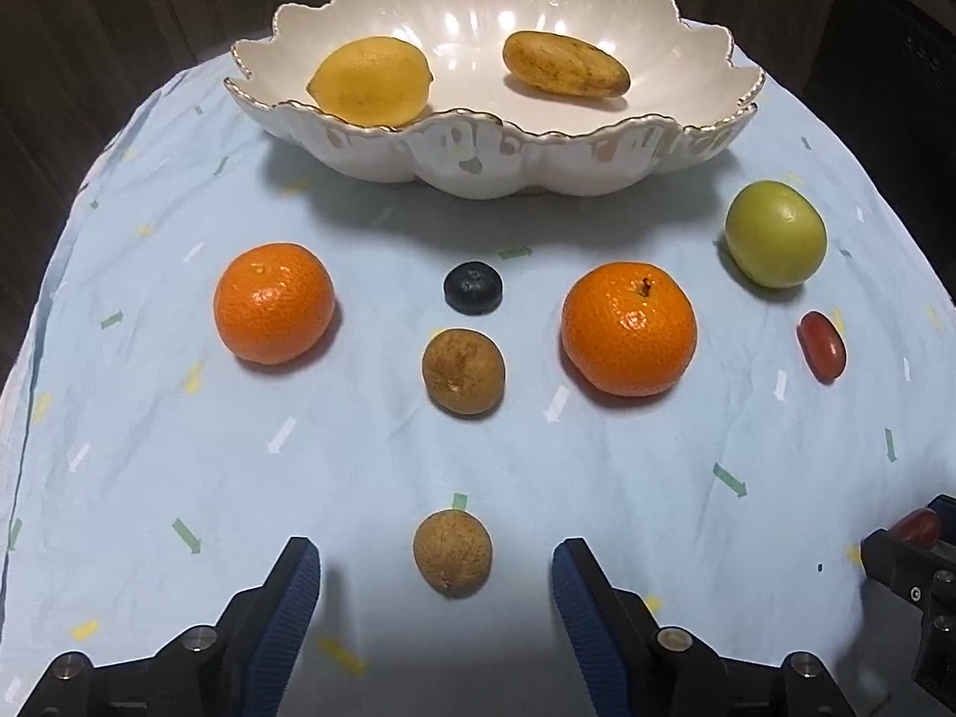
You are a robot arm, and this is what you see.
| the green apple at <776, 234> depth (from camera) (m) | 0.14 |
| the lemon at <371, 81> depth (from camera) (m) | 0.18 |
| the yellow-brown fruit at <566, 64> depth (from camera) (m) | 0.20 |
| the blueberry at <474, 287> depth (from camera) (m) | 0.17 |
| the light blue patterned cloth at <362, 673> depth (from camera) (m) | 0.13 |
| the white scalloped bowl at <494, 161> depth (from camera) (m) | 0.14 |
